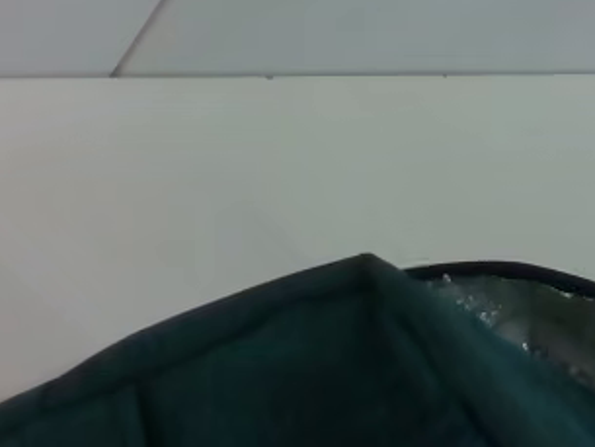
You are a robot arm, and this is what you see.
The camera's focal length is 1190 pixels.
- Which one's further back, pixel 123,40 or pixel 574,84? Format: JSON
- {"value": "pixel 574,84"}
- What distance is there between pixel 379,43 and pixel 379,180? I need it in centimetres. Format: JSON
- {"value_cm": 7.1}
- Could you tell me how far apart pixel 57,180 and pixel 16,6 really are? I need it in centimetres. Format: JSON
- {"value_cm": 6.8}
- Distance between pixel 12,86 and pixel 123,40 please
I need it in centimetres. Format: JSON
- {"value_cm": 4.9}
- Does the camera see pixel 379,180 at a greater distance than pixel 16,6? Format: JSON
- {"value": true}
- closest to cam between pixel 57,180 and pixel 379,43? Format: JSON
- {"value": "pixel 57,180"}
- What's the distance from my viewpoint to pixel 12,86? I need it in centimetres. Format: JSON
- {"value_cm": 48.0}
